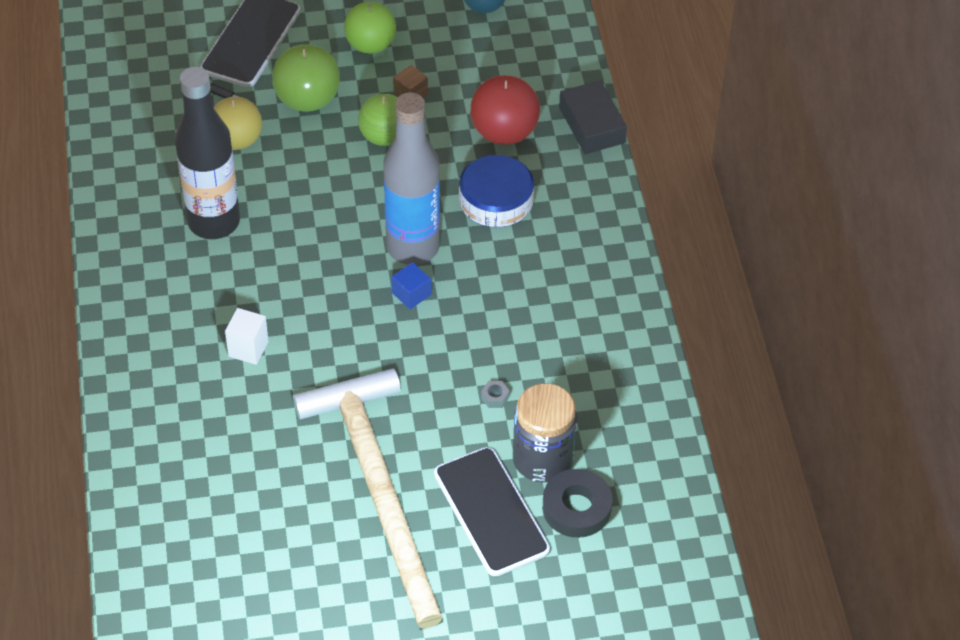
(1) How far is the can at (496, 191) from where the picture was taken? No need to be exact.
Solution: Around 2.4 meters.
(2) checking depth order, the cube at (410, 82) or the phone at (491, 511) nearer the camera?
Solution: The phone.
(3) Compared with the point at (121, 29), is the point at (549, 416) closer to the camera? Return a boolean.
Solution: True
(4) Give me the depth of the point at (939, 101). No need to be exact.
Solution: Around 2.4 meters.
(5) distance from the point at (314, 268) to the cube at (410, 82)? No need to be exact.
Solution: Around 0.3 meters.
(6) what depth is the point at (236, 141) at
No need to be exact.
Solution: Around 2.4 meters.
